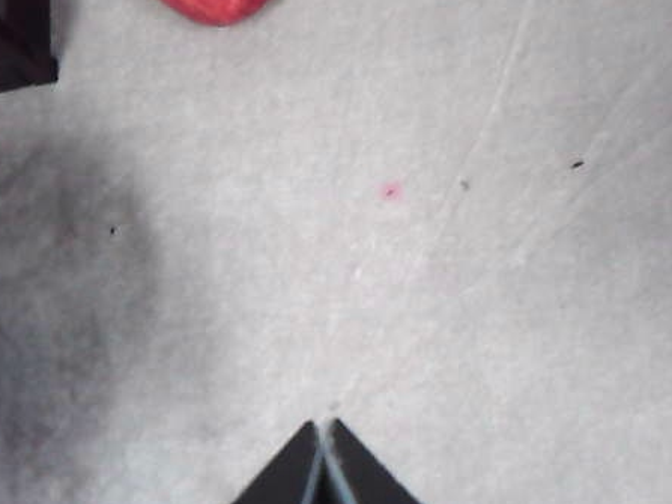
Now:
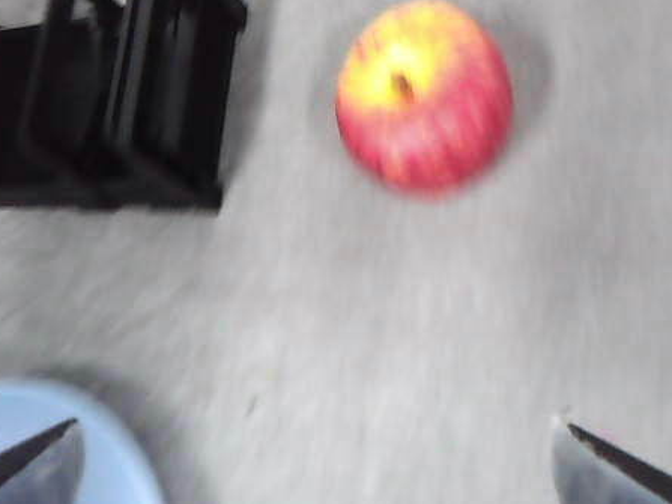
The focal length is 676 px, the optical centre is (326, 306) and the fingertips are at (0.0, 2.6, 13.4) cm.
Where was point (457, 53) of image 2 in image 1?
out of view
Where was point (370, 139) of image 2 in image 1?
out of view
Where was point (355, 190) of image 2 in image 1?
[171, 38]
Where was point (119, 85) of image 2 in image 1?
out of view
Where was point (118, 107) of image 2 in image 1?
out of view
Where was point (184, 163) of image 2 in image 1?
[14, 33]
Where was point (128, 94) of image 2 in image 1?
out of view
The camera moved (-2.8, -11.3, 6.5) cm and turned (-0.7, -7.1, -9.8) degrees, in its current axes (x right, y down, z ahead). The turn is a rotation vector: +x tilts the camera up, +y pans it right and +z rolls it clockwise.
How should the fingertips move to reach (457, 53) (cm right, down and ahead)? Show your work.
In image 1: out of view, so can't triangulate
Depth ≈ 26.7 cm
Right of the camera = (x − centre x) × depth / focal length = (457 − 326) × 26.7 / 676 = 5.2 cm
Down from the camera = (y − centre y) × depth / focal length = (53 − 306) × 26.7 / 676 = -10.0 cm
Offset = (right, down, depth) − fingertips = (5.2, -10.0, 26.7) − (0.0, 2.6, 13.4) = (5.2, -12.6, 13.3) cm
Would closing now pinch that exact spot? no
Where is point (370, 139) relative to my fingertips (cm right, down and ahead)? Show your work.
In image 1: out of view, so can't triangulate
Depth ≈ 27.8 cm
Right of the camera = (x − centre x) × depth / focal length = (370 − 326) × 27.8 / 676 = 1.8 cm
Down from the camera = (y − centre y) × depth / focal length = (139 − 306) × 27.8 / 676 = -6.9 cm
Offset = (right, down, depth) − fingertips = (1.8, -6.9, 27.8) − (0.0, 2.6, 13.4) = (1.8, -9.5, 14.4) cm
Would closing now pinch that exact spot? no
